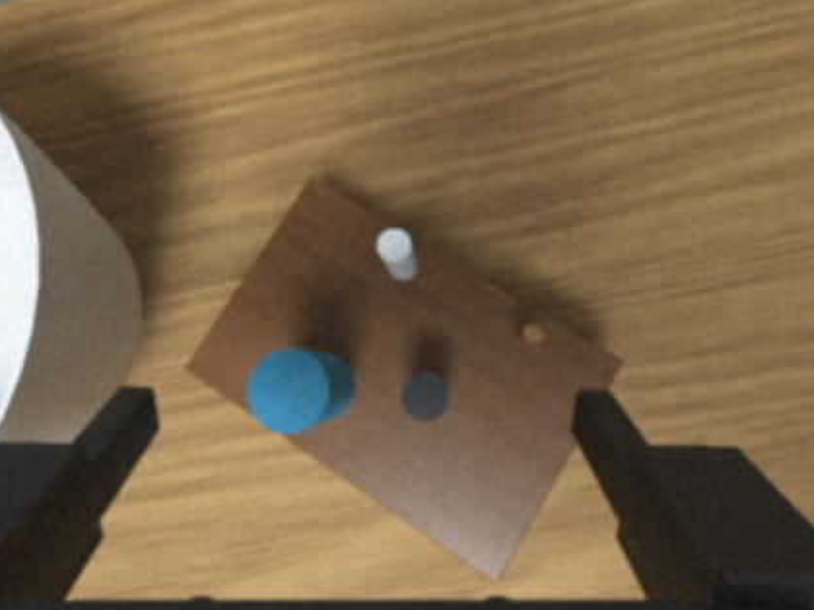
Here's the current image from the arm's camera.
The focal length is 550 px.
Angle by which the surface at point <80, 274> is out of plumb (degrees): 14°
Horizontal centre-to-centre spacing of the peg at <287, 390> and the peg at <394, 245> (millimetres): 50 millimetres
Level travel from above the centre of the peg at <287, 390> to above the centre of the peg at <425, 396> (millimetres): 36 millimetres
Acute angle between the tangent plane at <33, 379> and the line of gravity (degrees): 12°
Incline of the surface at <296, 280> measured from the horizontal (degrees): 0°
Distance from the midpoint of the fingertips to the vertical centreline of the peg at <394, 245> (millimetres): 45 millimetres
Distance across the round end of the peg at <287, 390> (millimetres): 23 millimetres
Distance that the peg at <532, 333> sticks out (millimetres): 17 millimetres
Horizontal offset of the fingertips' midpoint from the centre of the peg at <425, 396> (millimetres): 11 millimetres
